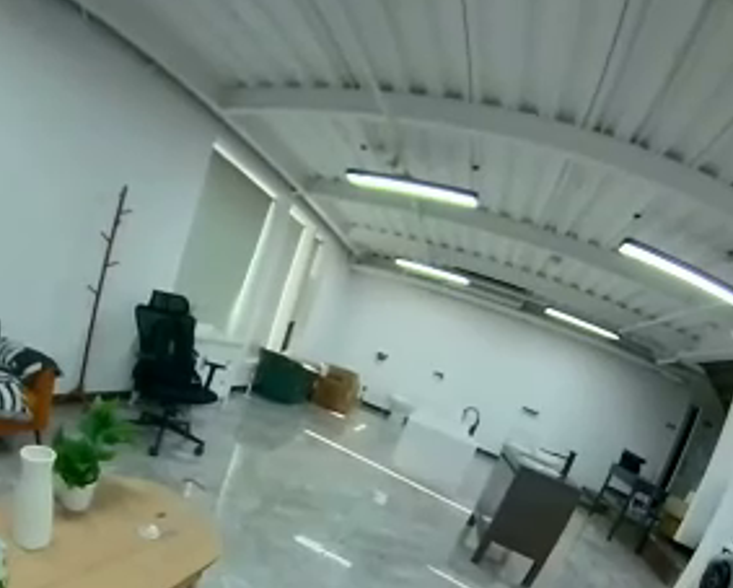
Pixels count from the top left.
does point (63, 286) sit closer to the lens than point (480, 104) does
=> yes
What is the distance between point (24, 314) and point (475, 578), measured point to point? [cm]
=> 338 cm
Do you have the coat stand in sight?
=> yes
